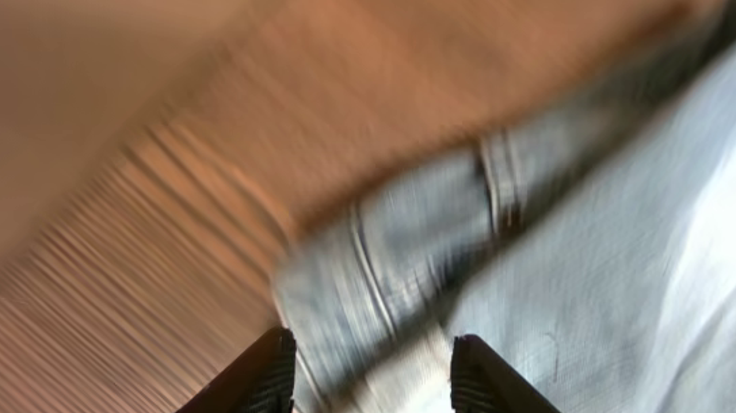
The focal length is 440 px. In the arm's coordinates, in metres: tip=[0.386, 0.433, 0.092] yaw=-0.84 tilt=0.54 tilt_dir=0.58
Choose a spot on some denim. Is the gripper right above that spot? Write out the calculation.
Denim: pixel (594, 241)
Spot straight below the gripper: (354, 287)
Offset right in the image ~ 0.116 m
Offset up in the image ~ 0.021 m
Image right, in the arm's axes = (cos(yaw), sin(yaw)) = (cos(-0.84), sin(-0.84)) = (0.667, -0.745)
Image up, in the arm's axes = (-sin(yaw), cos(yaw)) = (0.745, 0.667)
Move = offset right * image right + offset up * image up = 0.116 * (0.667, -0.745) + 0.021 * (0.745, 0.667) = (0.093, -0.072) m
Target = tip + move = (0.386, 0.433) + (0.093, -0.072) = (0.479, 0.361) m
Distance to move = sqrt(0.093**2 + (-0.072)**2) = 0.118 m
Lined up (within 0.02 m)? 0.118 >= 0.02, so no
